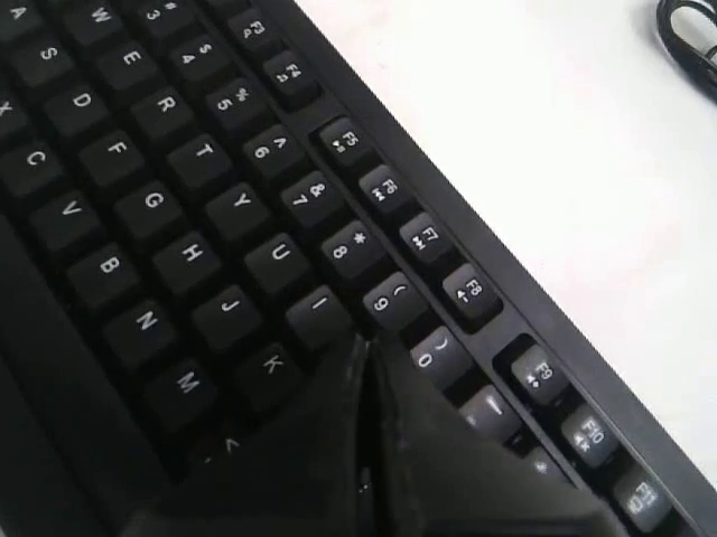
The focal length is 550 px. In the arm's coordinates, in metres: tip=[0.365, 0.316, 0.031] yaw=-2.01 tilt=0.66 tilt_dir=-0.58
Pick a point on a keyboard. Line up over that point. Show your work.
Keyboard: pixel (217, 206)
Where the gripper would land: (351, 401)
Gap right in the image ~ -0.039 m
Gap up in the image ~ 0.051 m
Image right, in the arm's axes = (cos(yaw), sin(yaw)) = (cos(-2.01), sin(-2.01)) = (-0.425, -0.905)
Image up, in the arm's axes = (-sin(yaw), cos(yaw)) = (0.905, -0.425)
Move = gap right * image right + gap up * image up = -0.039 * (-0.425, -0.905) + 0.051 * (0.905, -0.425) = (0.063, 0.014) m
Target = tip + move = (0.365, 0.316) + (0.063, 0.014) = (0.428, 0.330) m
Distance to move = sqrt(0.063**2 + 0.014**2) = 0.065 m
Already lined up (within 0.02 m)? 0.065 >= 0.02, so no
